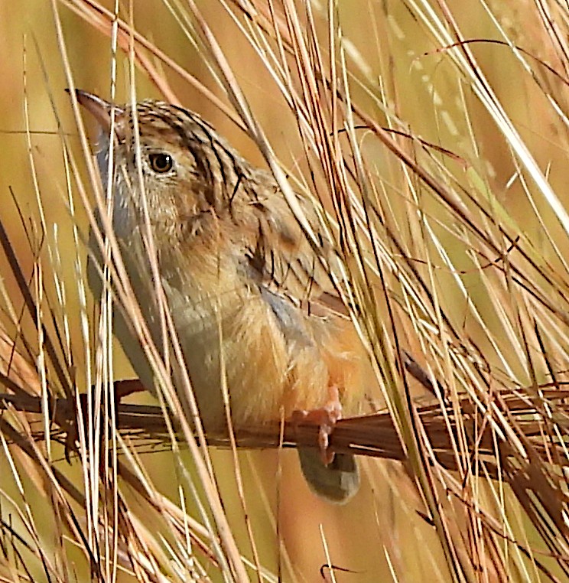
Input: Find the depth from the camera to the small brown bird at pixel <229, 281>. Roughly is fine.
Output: 28 centimeters
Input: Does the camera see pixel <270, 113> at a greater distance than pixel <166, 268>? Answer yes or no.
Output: yes
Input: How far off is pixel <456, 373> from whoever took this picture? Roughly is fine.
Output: 24 centimeters
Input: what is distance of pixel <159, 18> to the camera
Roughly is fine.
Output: 40 centimeters
